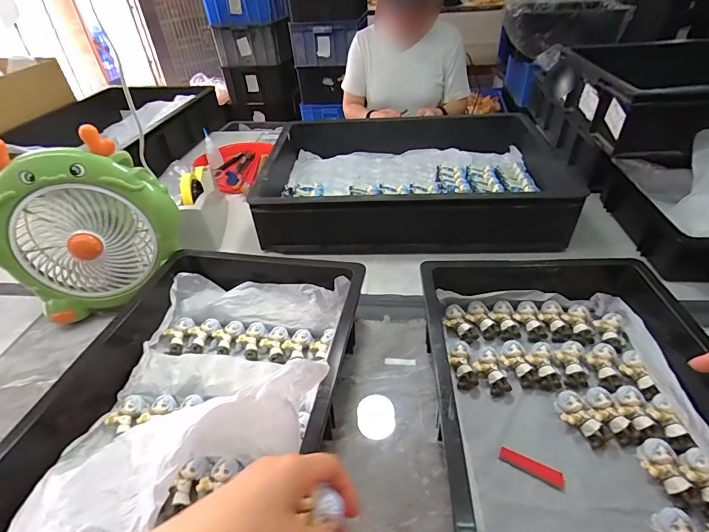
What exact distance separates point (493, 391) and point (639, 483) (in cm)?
15.9

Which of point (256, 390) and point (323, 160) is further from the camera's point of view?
point (323, 160)

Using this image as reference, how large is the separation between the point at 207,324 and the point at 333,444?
258 mm

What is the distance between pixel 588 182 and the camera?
779 millimetres

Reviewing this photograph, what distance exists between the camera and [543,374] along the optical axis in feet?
1.582

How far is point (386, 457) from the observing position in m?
0.440

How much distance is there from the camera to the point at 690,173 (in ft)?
1.983

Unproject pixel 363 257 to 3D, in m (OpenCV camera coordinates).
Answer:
(0.017, -0.016, 0.712)

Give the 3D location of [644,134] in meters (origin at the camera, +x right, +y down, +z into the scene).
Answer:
(0.468, -0.213, 0.622)

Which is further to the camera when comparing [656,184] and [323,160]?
[323,160]

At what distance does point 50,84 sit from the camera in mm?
1139

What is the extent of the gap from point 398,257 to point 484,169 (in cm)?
28.7

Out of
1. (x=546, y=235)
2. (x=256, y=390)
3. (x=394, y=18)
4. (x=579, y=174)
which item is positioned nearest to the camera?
(x=256, y=390)

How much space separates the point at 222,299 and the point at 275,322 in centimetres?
9.2

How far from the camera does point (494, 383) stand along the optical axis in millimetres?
484

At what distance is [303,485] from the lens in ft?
0.779

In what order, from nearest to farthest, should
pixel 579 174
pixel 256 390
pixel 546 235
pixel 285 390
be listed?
pixel 256 390 → pixel 285 390 → pixel 546 235 → pixel 579 174

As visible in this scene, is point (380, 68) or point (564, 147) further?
point (380, 68)

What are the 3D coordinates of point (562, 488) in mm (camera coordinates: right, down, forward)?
(212, 226, 392)

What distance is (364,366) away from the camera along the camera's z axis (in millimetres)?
535

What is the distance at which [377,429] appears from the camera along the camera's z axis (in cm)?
112.3

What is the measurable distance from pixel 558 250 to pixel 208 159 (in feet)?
2.819

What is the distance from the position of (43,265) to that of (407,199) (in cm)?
60.0
